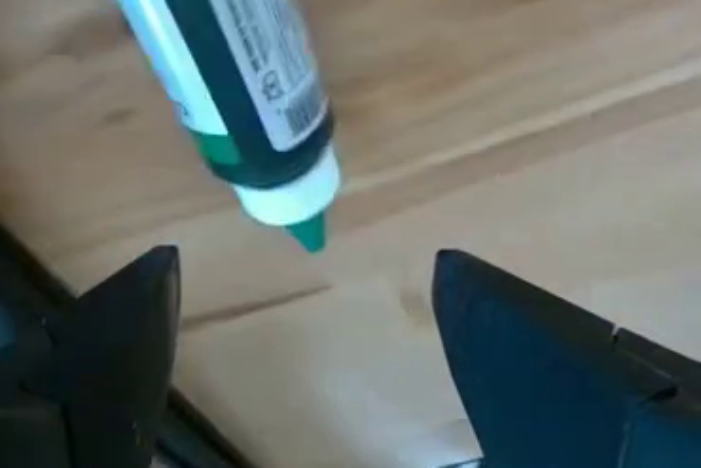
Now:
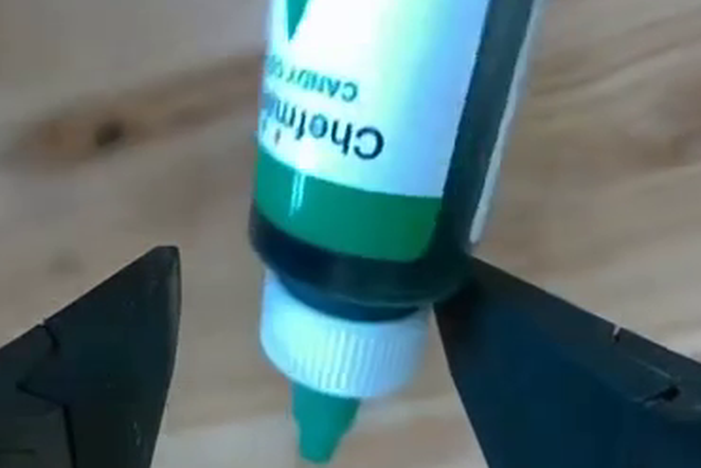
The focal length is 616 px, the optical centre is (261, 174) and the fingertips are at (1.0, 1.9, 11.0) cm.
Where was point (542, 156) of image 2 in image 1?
[439, 3]
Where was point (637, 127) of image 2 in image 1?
out of view
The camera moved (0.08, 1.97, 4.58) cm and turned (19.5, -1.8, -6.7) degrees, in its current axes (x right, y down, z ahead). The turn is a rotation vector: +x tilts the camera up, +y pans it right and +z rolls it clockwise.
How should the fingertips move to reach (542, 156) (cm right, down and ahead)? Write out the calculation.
In image 1: (439, 3)
Lens distortion: small
Without the rotation = (439, 3) rotated by (-19.5, 1.8, 6.7) degrees = (461, 238)
Shift in y = 238 − 156 = 82 px
Pixels from centre = 238 − 174 = 64 px
Depth = (focal length × move down − pixels from centre × move ahead) ÷ shift = (616 × 1.97 − 64 × 4.58) ÷ 82 = (1213.52 − 293.12) ÷ 82 = 920.4 ÷ 82 = 11.2 cm
Right of the camera = (x − centre x) × depth ÷ focal length = (542 − 261) × 11.2 ÷ 616 = 5.1 cm
Down from the camera = (y − centre y) × depth ÷ focal length = (156 − 174) × 11.2 ÷ 616 = -0.3 cm
From the fingertips = (right, down, depth) − fingertips = (5.1, -0.3, 11.2) − (1.0, 1.9, 11.0) = (4.1, -2.2, 0.2) cm
Would the fingertips close on that exact spot? no
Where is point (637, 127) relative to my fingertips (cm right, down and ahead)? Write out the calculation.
In image 1: out of view, so can't triangulate
Estimated depth ≈ 11.4 cm
Right of the camera = (x − centre x) × depth ÷ focal length = (637 − 261) × 11.4 ÷ 616 = 7.0 cm
Down from the camera = (y − centre y) × depth ÷ focal length = (127 − 174) × 11.4 ÷ 616 = -0.9 cm
From the fingertips = (right, down, depth) − fingertips = (7.0, -0.9, 11.4) − (1.0, 1.9, 11.0) = (6.0, -2.8, 0.4) cm
Would the fingertips close on that exact spot? no
